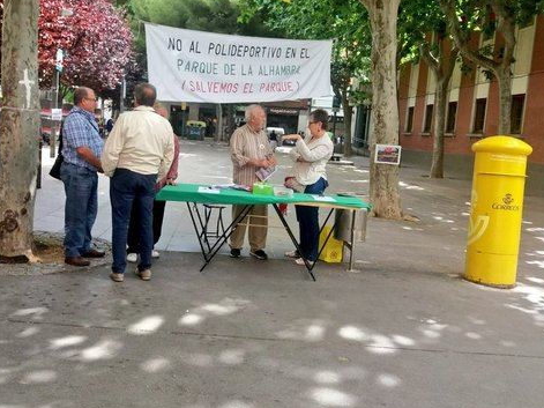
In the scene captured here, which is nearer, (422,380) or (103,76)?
(422,380)

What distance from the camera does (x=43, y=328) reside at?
14.6ft

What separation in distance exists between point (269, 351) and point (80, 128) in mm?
3062

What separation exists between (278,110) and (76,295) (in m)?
55.1

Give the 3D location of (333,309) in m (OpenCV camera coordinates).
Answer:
(0.53, 0.91, 5.44)

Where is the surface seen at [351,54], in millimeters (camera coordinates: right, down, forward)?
(3589, -6715, 28089)

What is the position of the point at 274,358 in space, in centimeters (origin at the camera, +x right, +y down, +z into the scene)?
(1, 104, 422)

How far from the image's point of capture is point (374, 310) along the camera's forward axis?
216 inches

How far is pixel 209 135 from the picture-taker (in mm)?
58505

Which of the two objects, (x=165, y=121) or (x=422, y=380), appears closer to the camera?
(x=422, y=380)

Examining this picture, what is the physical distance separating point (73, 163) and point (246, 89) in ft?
7.38

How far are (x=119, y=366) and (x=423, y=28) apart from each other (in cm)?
1769

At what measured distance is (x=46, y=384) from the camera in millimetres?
3566

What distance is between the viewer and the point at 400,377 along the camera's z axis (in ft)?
13.3

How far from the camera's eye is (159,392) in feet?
11.7

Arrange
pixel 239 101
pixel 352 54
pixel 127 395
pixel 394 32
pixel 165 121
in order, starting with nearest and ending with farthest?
pixel 127 395
pixel 165 121
pixel 239 101
pixel 394 32
pixel 352 54

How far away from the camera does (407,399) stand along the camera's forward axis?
12.3 ft

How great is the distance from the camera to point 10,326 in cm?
444

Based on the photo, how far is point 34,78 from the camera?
6.22m

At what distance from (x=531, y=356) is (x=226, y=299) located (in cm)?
247

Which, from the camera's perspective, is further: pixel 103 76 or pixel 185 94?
pixel 103 76

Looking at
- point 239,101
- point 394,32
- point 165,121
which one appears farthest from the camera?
point 394,32

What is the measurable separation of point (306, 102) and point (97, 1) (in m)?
32.6
